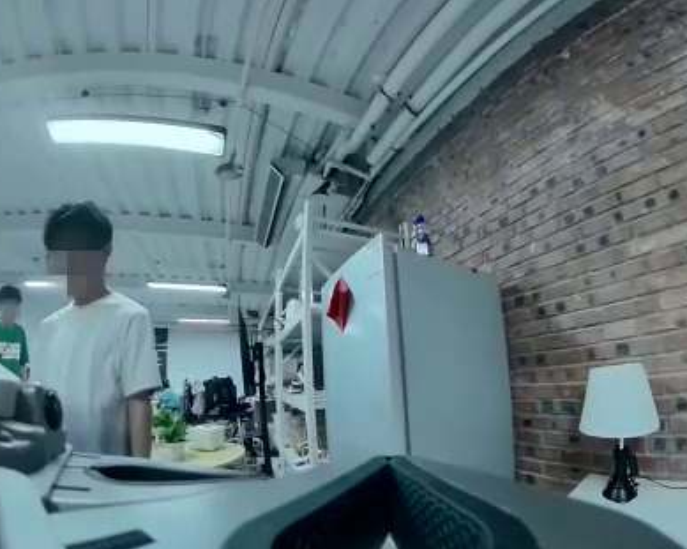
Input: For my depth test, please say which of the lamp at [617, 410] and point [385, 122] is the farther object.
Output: Farther: point [385, 122]
